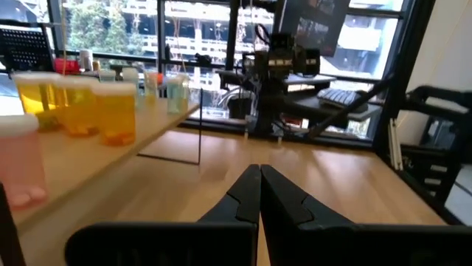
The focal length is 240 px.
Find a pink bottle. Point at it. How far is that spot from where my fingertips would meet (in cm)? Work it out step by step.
Where the fingertips would meet: pixel (260, 177), depth ≈ 11.0 cm
Pink bottle: pixel (22, 170), depth ≈ 15.7 cm
Forward = object depth - fingertip depth = 15.7 - 11.0 = 4.7 cm
Right of the fingertips ≈ -15.3 cm
Down from the fingertips ≈ 0.4 cm
Straight-line distance = sqrt(forward^2 + right^2 + down^2) = sqrt(4.7^2 + (-15.3)^2 + 0.4^2) = 16.0 cm
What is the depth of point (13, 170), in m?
0.153
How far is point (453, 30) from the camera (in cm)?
195.3
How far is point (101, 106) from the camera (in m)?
0.262
